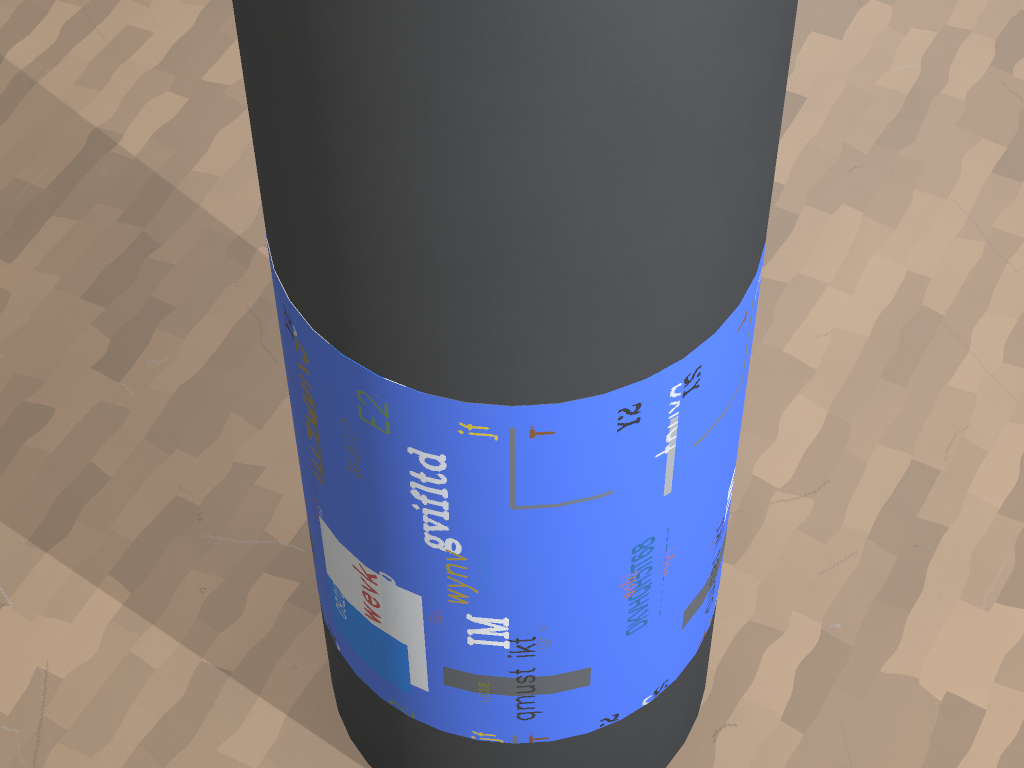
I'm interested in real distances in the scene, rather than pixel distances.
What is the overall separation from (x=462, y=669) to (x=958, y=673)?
0.137 meters

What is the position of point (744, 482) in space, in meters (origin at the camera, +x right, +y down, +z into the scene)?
(0.058, 0.025, 0.521)

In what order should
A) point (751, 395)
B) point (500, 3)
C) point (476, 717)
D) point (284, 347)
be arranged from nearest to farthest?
point (500, 3)
point (284, 347)
point (476, 717)
point (751, 395)

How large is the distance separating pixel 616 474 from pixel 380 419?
0.042m

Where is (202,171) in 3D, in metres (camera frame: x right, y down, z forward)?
(-0.087, -0.060, 0.587)

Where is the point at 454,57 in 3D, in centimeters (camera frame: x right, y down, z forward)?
(-0.8, -4.4, 28.2)

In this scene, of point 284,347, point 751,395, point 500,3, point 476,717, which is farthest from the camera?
point 751,395

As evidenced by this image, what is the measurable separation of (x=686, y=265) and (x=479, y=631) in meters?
0.102

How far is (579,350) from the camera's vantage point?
33.2cm

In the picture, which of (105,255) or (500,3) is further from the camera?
(105,255)

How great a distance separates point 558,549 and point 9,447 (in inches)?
8.06

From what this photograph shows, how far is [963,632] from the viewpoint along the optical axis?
49.4 cm

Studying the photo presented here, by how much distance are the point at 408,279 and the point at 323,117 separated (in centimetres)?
3.1

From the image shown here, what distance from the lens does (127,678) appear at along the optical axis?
0.488 metres

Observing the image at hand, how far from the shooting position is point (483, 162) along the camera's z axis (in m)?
0.297

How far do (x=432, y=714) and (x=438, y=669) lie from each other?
0.020 metres

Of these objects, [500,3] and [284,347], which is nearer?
[500,3]

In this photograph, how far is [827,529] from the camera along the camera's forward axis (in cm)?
51.2

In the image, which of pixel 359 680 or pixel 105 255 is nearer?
pixel 359 680

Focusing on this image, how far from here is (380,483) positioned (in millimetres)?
372

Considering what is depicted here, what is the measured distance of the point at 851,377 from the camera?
0.541m

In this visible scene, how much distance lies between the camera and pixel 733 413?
1.264 feet

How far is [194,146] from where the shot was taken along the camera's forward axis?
59.3 cm
